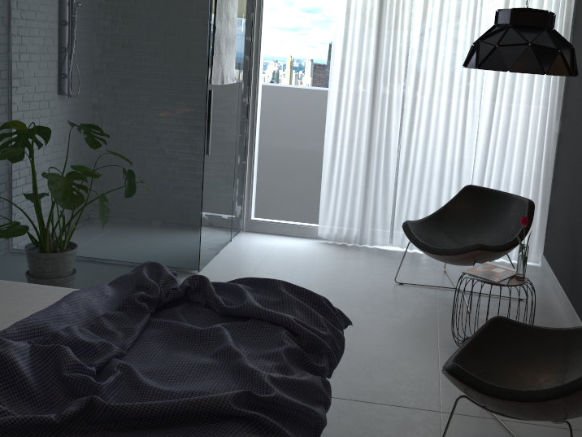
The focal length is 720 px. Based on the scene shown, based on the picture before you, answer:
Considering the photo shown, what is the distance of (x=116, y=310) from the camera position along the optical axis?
2.89 meters

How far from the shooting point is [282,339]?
2616 millimetres

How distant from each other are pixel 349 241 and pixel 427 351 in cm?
206

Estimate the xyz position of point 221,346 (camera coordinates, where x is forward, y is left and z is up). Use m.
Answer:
(2.58, 0.24, -0.45)

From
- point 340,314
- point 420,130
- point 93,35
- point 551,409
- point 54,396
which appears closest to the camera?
point 54,396

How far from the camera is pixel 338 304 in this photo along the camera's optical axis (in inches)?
183

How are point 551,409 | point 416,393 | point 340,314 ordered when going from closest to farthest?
point 551,409, point 340,314, point 416,393

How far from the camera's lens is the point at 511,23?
11.6 feet

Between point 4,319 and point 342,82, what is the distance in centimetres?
343

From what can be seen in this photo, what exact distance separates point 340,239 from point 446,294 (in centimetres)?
129

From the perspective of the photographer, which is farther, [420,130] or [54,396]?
[420,130]

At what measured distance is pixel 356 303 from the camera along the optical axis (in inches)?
185

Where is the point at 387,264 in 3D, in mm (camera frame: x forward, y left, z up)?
(5552, -746, -351)

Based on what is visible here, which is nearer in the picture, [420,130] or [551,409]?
[551,409]

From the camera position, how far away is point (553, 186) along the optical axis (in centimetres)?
554

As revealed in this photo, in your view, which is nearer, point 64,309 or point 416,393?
point 64,309

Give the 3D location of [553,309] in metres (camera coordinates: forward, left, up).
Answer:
(4.77, -1.77, -0.61)

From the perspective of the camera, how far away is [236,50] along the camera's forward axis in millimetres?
5334

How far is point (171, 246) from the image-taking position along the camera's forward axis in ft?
16.7

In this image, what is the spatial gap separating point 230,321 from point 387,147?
10.5 feet

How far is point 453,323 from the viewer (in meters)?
4.16

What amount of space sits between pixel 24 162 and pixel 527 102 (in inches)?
148

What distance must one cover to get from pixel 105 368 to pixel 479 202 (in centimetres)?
344
